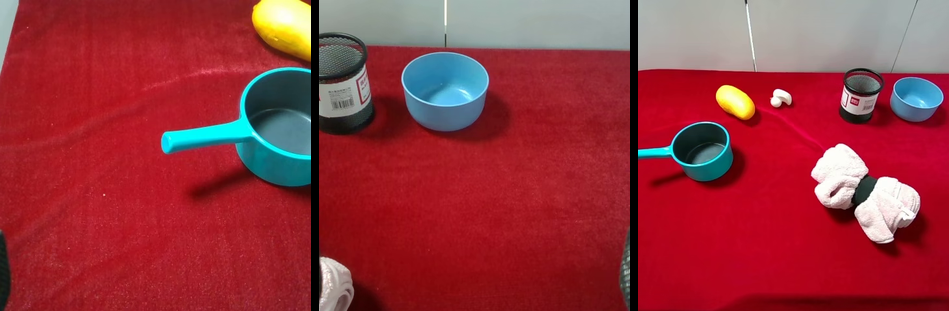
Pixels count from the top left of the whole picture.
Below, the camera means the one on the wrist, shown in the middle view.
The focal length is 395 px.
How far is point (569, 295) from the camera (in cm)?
39.1
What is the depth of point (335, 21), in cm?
64.2
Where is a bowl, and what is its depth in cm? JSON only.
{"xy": [445, 90], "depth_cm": 58.1}
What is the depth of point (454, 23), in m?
0.648
